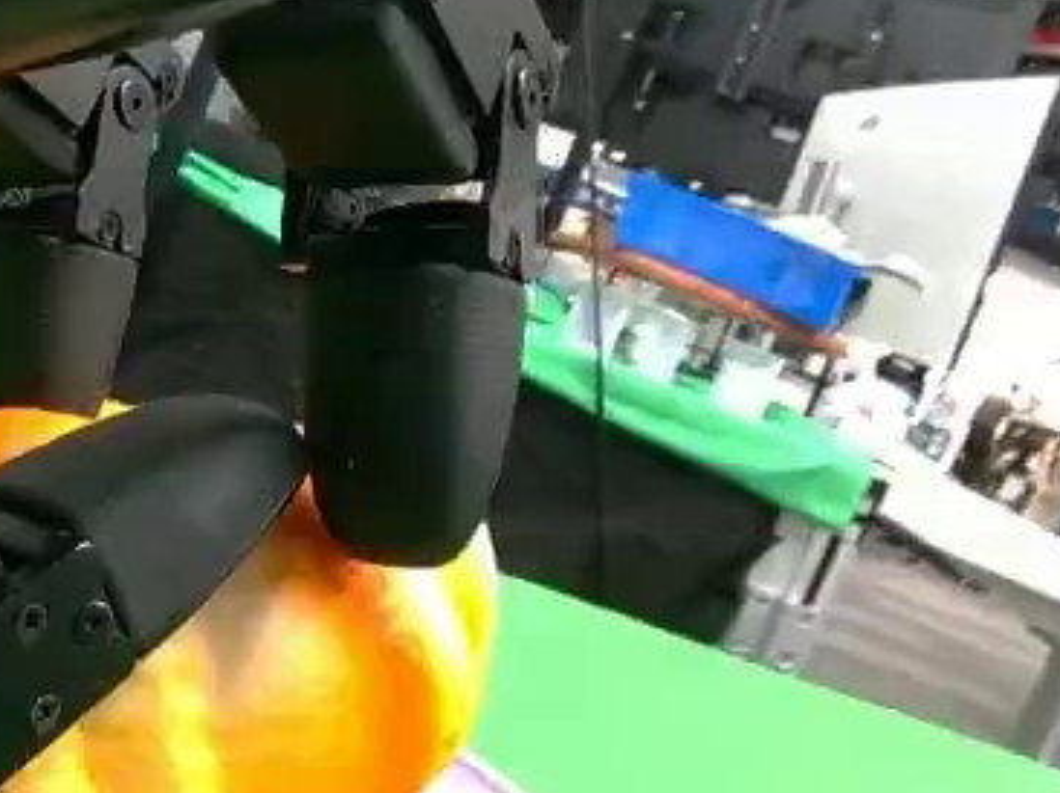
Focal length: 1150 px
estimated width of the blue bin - 2.9 inches
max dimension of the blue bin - 9.4 inches
